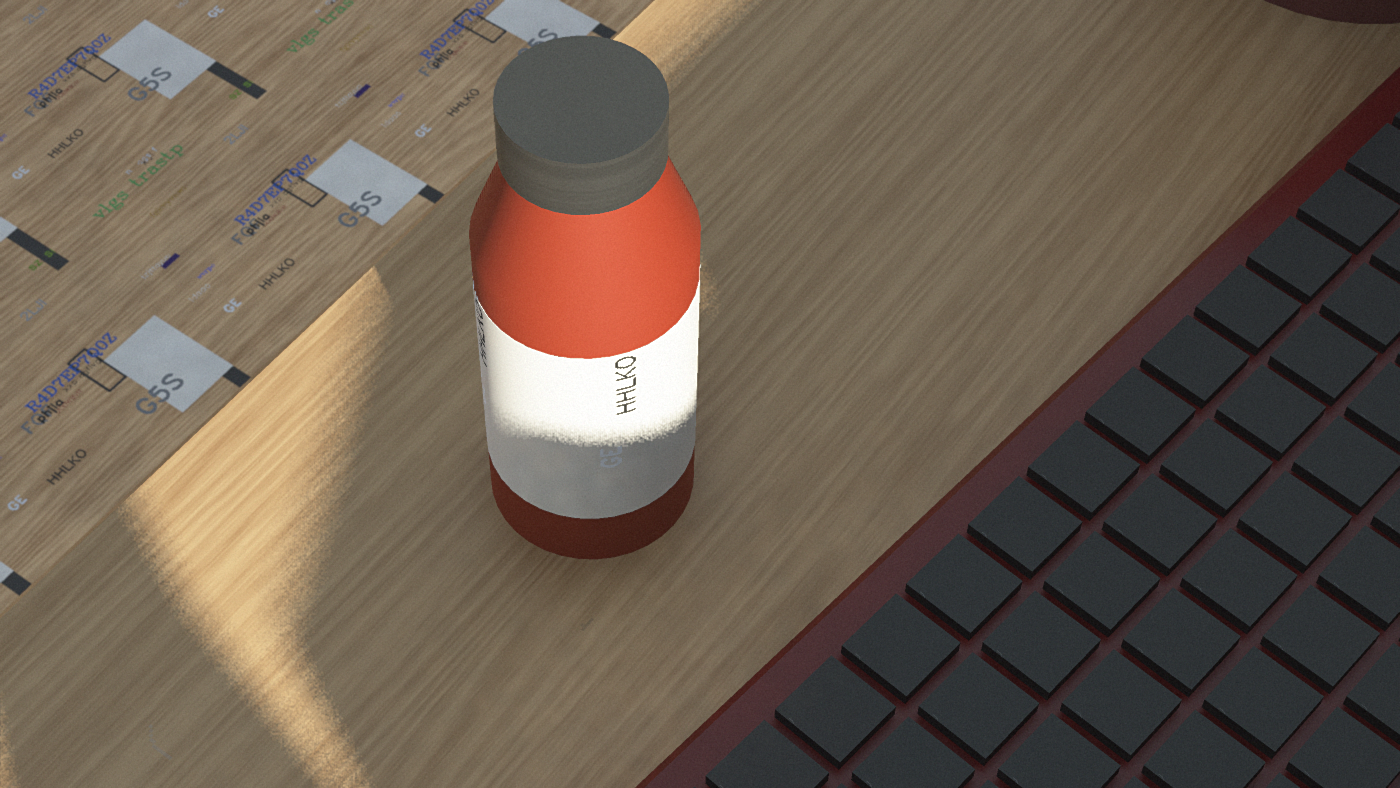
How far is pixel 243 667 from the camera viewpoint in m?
0.471

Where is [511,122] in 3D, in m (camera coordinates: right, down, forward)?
(-0.032, -0.046, 0.406)

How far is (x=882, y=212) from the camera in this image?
0.544 metres

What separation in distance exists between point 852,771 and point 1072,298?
0.447 ft

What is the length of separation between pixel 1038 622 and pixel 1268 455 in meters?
0.066

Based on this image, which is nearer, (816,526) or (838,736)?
(838,736)

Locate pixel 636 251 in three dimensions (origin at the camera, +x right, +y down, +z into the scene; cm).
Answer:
(-1.1, -2.5, 42.0)

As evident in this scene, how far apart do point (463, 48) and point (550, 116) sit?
1.270 m

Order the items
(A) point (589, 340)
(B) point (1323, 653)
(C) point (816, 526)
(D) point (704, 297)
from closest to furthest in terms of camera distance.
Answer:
(A) point (589, 340), (B) point (1323, 653), (C) point (816, 526), (D) point (704, 297)

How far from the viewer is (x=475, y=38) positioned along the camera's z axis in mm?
1661

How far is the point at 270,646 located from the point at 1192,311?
204 mm

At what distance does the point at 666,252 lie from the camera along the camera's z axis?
0.425 meters

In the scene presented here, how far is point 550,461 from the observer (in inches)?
18.17

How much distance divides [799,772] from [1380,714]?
0.360ft

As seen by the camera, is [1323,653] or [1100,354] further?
[1100,354]

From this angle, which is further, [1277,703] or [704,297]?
[704,297]

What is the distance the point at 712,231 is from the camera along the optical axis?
540mm

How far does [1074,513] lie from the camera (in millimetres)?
479

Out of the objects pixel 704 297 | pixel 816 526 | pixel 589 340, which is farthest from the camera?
pixel 704 297

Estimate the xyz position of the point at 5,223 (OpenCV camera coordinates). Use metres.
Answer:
(-0.448, -0.110, 1.554)

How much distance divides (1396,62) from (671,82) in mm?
173

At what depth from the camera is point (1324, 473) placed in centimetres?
48.3

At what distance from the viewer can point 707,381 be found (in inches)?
20.27
